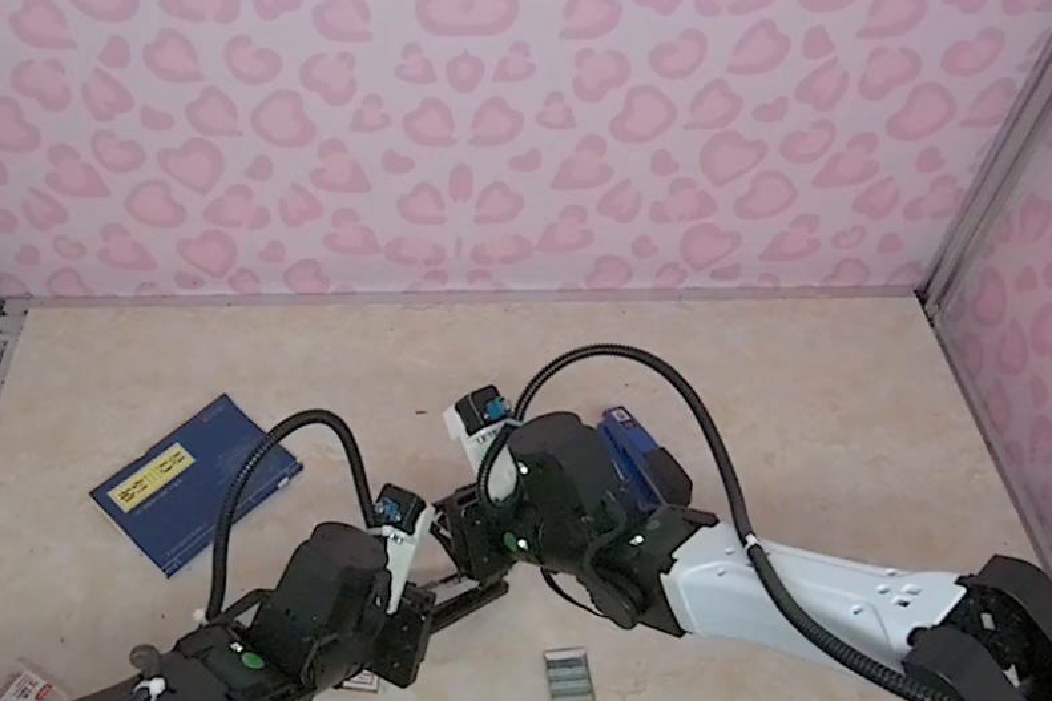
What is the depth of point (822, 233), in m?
1.205
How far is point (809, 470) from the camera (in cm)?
107.4
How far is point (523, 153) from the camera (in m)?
1.109
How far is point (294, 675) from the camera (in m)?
0.661
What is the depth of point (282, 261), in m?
1.218
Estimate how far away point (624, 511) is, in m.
0.711
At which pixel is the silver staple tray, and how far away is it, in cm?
(569, 681), 91.5 cm
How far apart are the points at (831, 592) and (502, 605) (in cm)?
44.8
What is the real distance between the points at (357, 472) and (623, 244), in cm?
59.9
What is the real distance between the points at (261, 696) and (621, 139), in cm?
74.7
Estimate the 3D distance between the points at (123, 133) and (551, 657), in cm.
70.3
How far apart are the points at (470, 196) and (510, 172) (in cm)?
5.6
